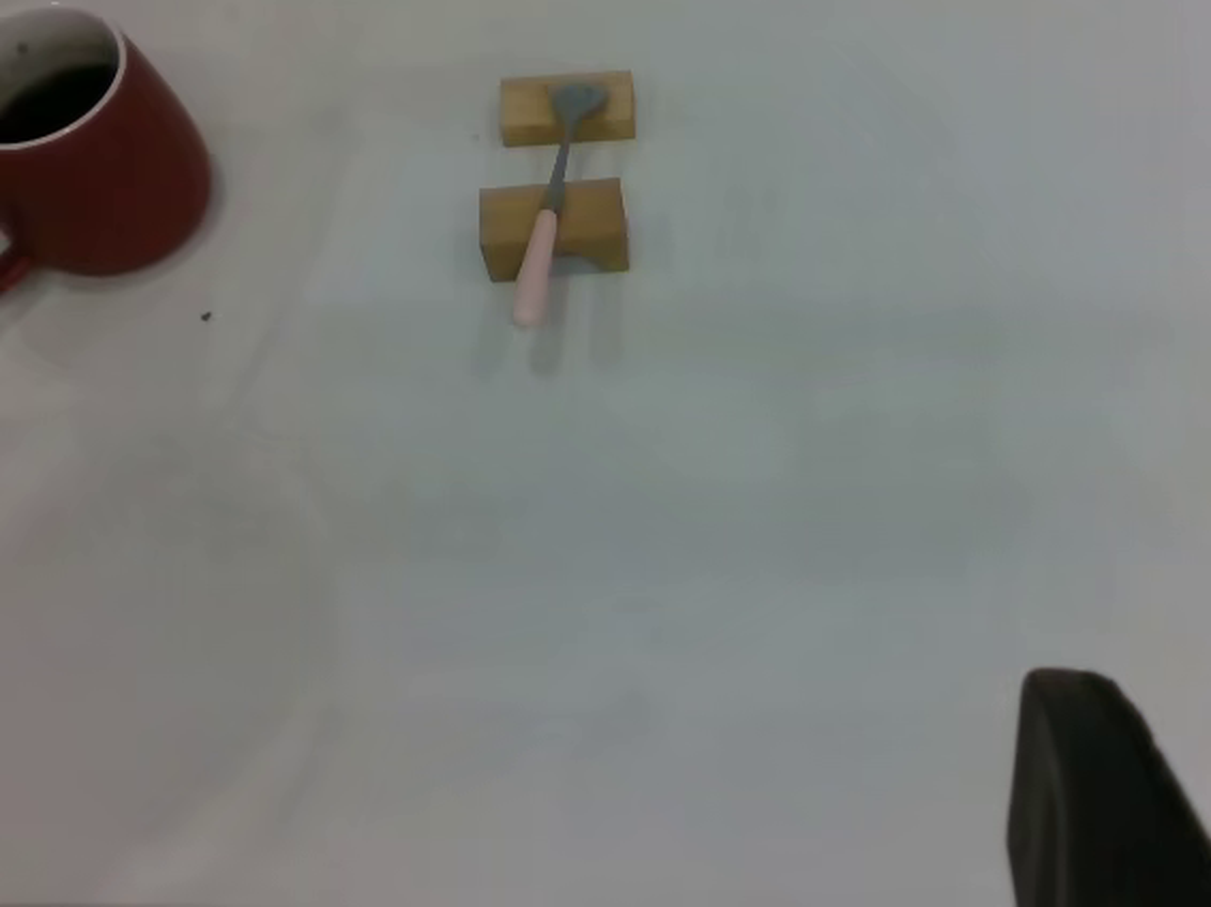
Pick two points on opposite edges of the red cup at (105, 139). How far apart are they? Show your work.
Real span ≈ 10.5 cm
Edges: (105, 20), (105, 274)
Span in the image = 274 - 20 = 254 px
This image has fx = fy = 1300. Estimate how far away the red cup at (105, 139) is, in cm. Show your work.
Distance = focal length · real span / span in the image = 1300 · 10.5 / 254 = 53.7 cm
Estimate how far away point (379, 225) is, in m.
0.578
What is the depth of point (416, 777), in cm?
46.2
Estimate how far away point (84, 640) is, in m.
0.491
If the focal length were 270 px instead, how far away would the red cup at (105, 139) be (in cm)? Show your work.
Distance = focal length · real span / span in the image = 270 · 10.5 / 254 = 11.2 cm
